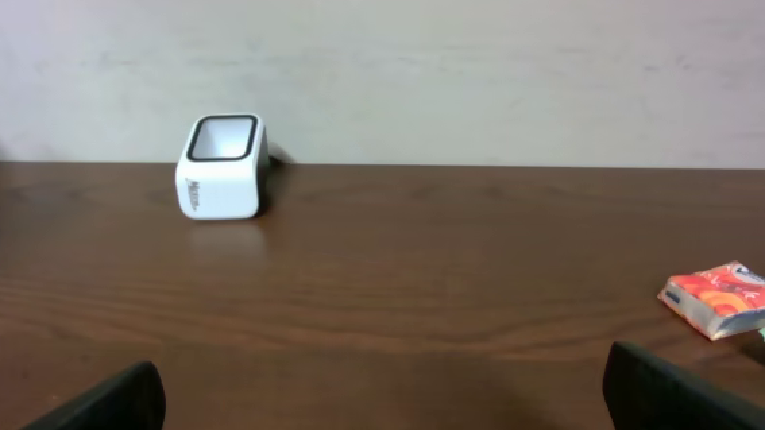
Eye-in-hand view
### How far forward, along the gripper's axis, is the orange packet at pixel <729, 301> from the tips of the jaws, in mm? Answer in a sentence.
Along the gripper's pointing direction, the orange packet at pixel <729, 301> lies ahead of the fingertips by 195 millimeters.

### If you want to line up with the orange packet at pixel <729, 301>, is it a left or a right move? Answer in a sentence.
The orange packet at pixel <729, 301> is positioned to the gripper's right.

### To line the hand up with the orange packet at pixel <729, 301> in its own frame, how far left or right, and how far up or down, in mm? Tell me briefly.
You'd move 258 millimeters right and 106 millimeters down.

